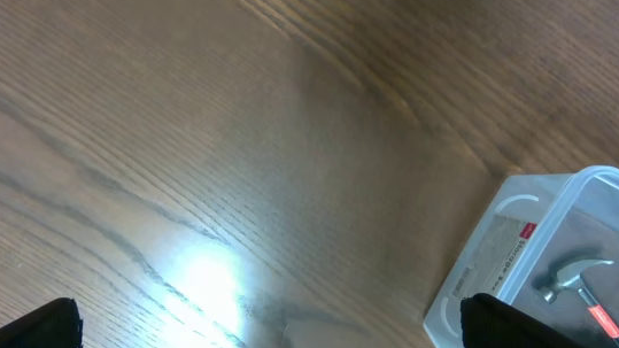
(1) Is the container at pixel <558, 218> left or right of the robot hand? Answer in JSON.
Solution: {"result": "right"}
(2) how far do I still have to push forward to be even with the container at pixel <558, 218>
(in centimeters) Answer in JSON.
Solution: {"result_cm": 13.4}
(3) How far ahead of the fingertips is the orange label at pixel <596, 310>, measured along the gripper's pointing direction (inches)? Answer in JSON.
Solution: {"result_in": 7.0}
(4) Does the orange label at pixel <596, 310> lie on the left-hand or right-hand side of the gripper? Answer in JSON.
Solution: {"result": "right"}
